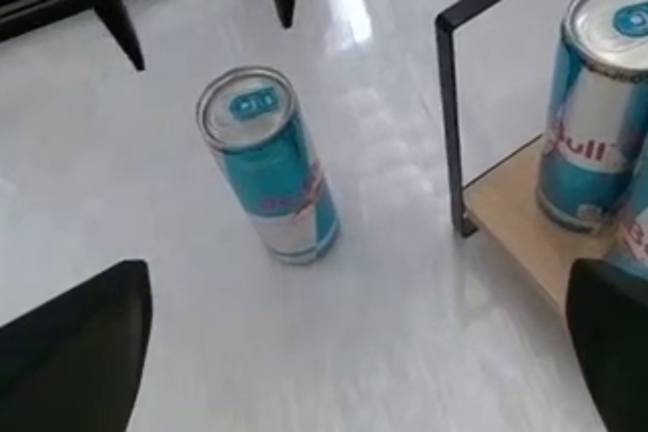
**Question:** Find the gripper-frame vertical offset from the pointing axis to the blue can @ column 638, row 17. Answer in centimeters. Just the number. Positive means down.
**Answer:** -3.1

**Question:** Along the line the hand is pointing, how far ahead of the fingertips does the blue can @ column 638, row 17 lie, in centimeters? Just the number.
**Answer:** 15.7

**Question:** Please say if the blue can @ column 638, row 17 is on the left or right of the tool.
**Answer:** right

